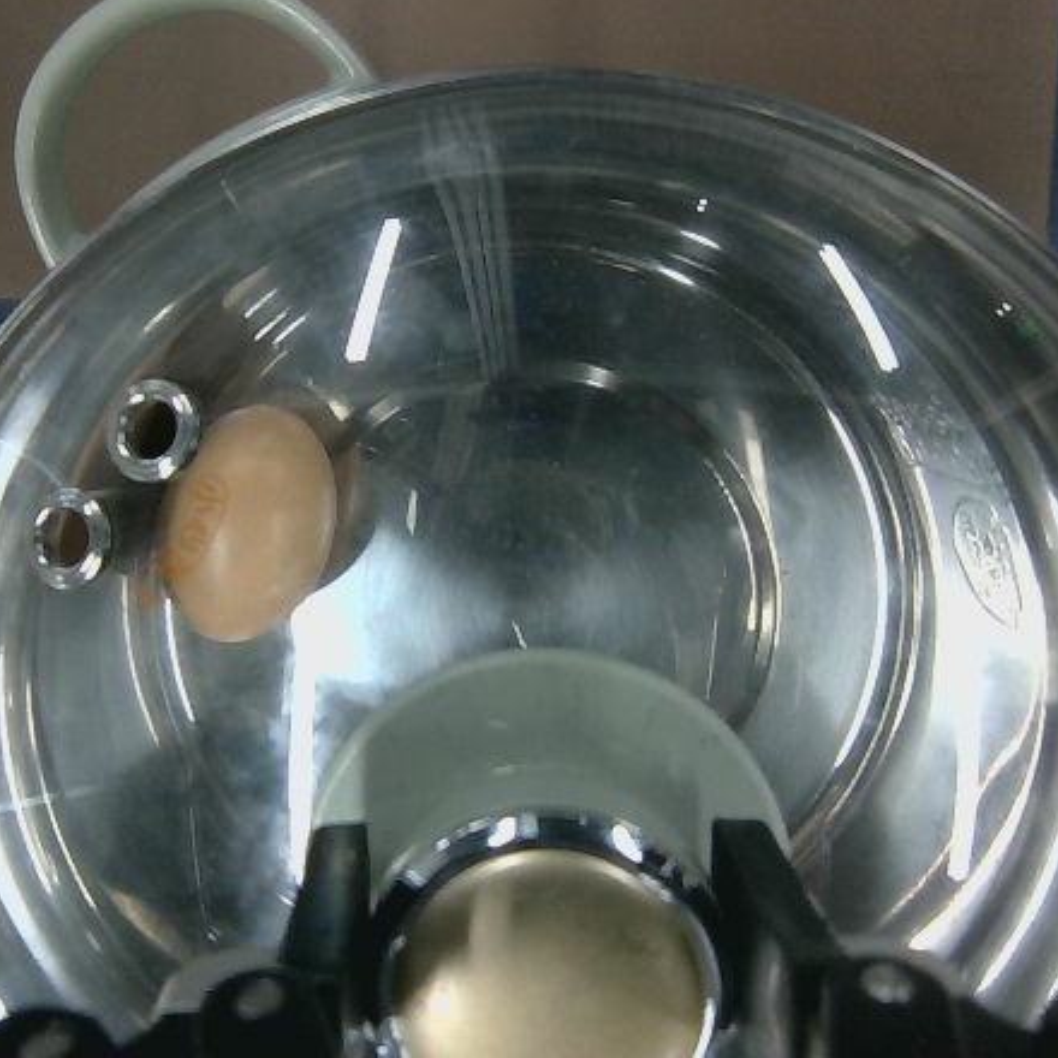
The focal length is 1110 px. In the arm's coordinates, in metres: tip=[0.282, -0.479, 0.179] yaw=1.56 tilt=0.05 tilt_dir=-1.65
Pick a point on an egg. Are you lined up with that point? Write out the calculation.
Egg: at (248, 522)
Where the gripper would land: (539, 891)
Error right in the picture ~ -0.063 m
Error up in the picture ~ 0.041 m
Picture right, in the arm's axes = (cos(yaw), sin(yaw)) = (cos(1.56), sin(1.56)) = (0.011, 1.000)
Picture up, in the arm's axes = (-sin(yaw), cos(yaw)) = (-1.000, 0.011)
Move = error right * picture right + error up * picture up = -0.063 * (0.011, 1.000) + 0.041 * (-1.000, 0.011) = (-0.042, -0.063) m
Goal = tip + move = (0.282, -0.479) + (-0.042, -0.063) = (0.240, -0.542) m
Length of the move = sqrt((-0.042)**2 + (-0.063)**2) = 0.076 m
Lined up (within 0.02 m)? 0.076 >= 0.02, so no
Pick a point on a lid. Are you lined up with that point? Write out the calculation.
Lid: at (676, 383)
Where the gripper would land: (539, 891)
Error right in the picture ~ 0.039 m
Error up in the picture ~ 0.071 m
Picture right, in the arm's axes = (cos(yaw), sin(yaw)) = (cos(1.56), sin(1.56)) = (0.011, 1.000)
Picture up, in the arm's axes = (-sin(yaw), cos(yaw)) = (-1.000, 0.011)
Move = error right * picture right + error up * picture up = 0.039 * (0.011, 1.000) + 0.071 * (-1.000, 0.011) = (-0.071, 0.040) m
Goal = tip + move = (0.282, -0.479) + (-0.071, 0.040) = (0.211, -0.439) m
Length of the move = sqrt((-0.071)**2 + 0.040**2) = 0.081 m
Lined up (within 0.02 m)? 0.081 >= 0.02, so no
